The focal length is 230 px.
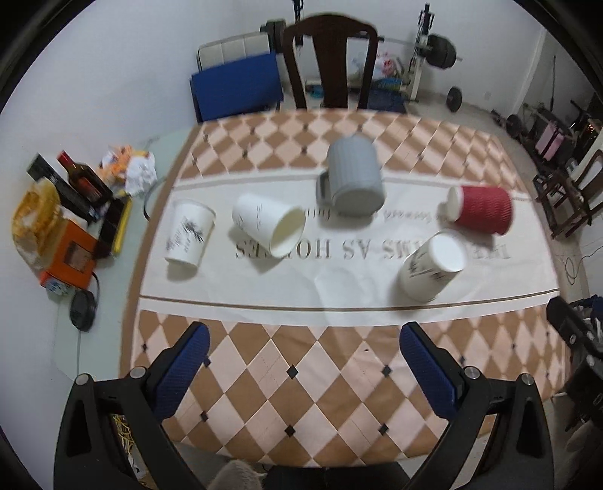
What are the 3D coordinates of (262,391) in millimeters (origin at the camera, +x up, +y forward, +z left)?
(-174, 257, 52)

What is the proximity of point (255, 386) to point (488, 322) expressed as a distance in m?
0.354

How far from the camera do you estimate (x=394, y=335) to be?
27.5cm

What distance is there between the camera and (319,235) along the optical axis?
1.124ft

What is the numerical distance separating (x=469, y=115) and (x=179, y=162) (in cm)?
272.8

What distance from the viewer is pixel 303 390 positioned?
0.255 m

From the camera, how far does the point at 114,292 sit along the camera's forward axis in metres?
0.327

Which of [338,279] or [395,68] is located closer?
[338,279]

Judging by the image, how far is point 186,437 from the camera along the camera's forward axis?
0.734 feet

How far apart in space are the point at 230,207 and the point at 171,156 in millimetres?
266

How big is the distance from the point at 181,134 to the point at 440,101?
100.08 inches

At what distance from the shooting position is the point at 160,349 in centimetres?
28.2

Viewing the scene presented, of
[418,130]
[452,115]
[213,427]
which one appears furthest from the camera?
[452,115]

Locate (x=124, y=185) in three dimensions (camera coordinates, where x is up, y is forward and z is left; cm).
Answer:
(18.2, 44.7, 46.4)

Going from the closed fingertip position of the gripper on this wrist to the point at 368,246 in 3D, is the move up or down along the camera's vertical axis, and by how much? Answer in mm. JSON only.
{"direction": "up", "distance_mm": 48}

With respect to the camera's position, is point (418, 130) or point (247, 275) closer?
point (247, 275)

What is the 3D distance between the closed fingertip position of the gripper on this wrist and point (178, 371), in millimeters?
76

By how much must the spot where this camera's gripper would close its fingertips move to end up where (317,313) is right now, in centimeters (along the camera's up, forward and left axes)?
(-4.2, 16.5, -1.8)

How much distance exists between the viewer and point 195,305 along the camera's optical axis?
310 millimetres

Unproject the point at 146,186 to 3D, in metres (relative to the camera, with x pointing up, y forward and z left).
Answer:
(0.158, 0.423, 0.361)

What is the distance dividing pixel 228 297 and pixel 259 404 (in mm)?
155

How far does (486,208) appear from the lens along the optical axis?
0.897 feet

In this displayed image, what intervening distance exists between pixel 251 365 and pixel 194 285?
14.9 centimetres

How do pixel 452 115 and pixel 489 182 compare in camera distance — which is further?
pixel 452 115

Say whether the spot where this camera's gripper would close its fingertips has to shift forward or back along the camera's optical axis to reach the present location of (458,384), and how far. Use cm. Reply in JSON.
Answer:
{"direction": "back", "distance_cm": 7.2}

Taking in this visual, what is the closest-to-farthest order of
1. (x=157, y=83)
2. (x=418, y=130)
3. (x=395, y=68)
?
(x=418, y=130)
(x=157, y=83)
(x=395, y=68)

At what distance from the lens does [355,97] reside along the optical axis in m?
1.604
